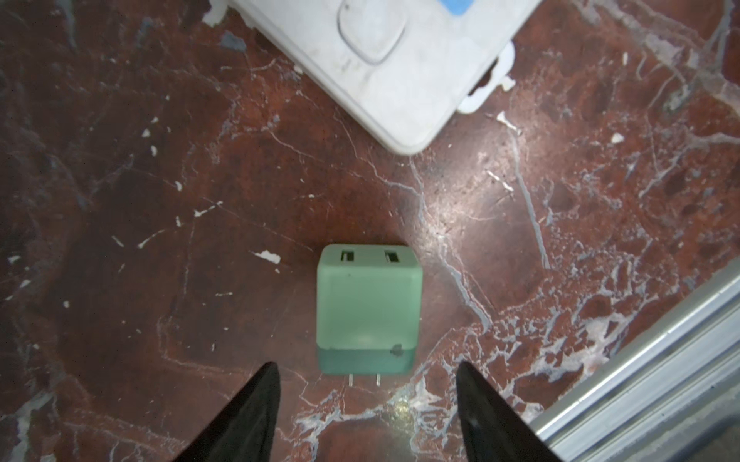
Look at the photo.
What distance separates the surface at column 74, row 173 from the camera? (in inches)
Roughly 4 in
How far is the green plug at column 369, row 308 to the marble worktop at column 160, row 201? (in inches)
Roughly 4 in
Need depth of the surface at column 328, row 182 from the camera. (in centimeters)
Roughly 11 cm
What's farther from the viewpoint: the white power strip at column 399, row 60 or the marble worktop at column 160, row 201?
The marble worktop
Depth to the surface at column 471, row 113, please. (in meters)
Roughly 0.10 m
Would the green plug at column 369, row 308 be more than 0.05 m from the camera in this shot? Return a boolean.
True
